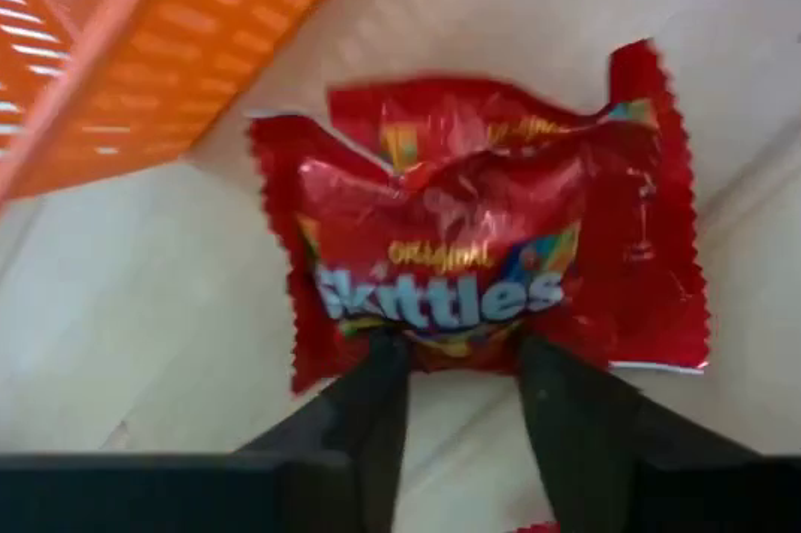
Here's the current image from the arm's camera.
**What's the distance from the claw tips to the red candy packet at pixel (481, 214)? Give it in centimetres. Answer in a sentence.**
The Euclidean distance from the gripper fingertips to the red candy packet at pixel (481, 214) is 3.6 cm.

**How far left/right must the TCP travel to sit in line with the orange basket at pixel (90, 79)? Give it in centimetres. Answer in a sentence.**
The side-to-side move that centers the gripper on the orange basket is 6.5 cm left.

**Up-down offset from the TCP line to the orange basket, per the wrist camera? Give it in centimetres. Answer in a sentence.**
The TCP, moving up or down in the tool frame to center on the orange basket, needs to go 5.8 cm up.

